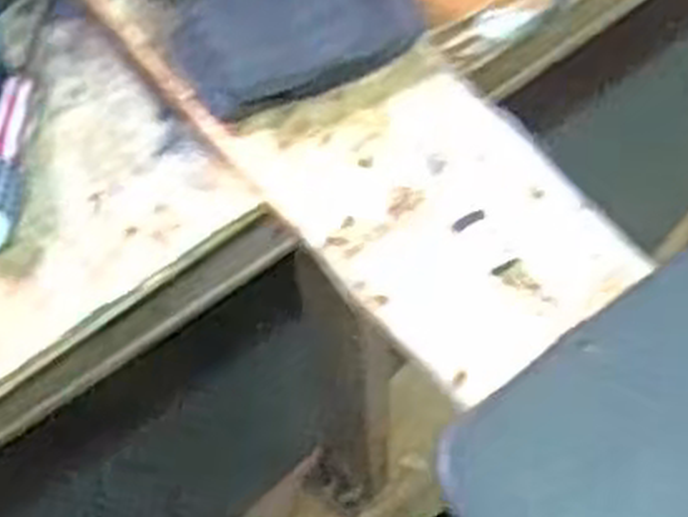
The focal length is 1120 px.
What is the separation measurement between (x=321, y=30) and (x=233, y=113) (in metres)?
0.062

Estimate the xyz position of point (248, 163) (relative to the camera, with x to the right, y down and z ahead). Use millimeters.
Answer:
(-50, -49, 585)

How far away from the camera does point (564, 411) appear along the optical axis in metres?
0.505

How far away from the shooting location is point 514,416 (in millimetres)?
504

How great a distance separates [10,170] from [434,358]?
23.3 centimetres

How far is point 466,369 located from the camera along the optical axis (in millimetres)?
527

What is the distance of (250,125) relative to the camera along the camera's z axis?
23.09 inches

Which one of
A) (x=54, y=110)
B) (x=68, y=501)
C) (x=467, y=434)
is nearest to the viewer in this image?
(x=467, y=434)

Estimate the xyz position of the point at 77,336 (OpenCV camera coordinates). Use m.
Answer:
(-0.134, 0.039, 0.568)

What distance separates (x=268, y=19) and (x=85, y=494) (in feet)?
2.790

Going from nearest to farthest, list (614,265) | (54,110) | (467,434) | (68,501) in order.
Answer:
(467,434) < (614,265) < (54,110) < (68,501)

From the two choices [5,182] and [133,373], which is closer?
[5,182]

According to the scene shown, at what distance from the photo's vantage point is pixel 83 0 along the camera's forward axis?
0.636 m

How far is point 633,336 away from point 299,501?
884 mm

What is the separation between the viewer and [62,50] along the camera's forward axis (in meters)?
0.630

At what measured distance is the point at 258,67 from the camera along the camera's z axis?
56.7 cm

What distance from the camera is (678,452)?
496 mm

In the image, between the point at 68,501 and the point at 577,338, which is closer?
the point at 577,338

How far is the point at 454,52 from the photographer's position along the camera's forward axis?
631mm

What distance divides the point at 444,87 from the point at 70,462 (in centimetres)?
84.1

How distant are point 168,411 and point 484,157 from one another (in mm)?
840

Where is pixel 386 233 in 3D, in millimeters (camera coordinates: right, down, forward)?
(21, -12, 555)

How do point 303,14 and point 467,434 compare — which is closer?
point 467,434
